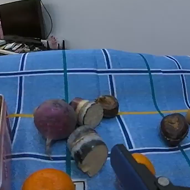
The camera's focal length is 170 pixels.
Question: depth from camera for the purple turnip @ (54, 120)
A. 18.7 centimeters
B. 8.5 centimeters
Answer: A

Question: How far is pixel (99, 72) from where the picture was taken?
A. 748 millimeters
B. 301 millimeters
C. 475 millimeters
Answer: B

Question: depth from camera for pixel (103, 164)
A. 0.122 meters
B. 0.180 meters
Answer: B

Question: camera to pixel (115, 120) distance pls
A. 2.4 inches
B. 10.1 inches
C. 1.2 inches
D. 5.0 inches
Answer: B

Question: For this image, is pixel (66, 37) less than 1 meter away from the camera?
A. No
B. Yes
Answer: A

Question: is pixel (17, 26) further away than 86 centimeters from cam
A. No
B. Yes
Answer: B

